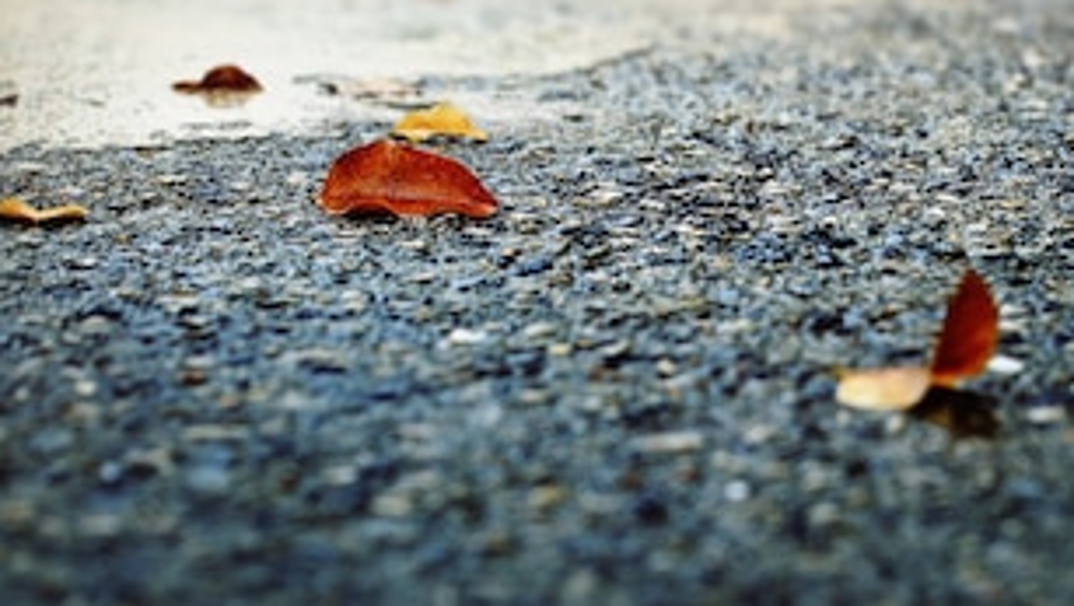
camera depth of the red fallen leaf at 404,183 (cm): 72.1
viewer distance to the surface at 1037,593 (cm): 53.0
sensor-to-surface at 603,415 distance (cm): 59.3
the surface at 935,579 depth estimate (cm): 53.3
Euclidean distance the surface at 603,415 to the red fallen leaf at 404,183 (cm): 15.4
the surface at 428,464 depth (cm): 57.0
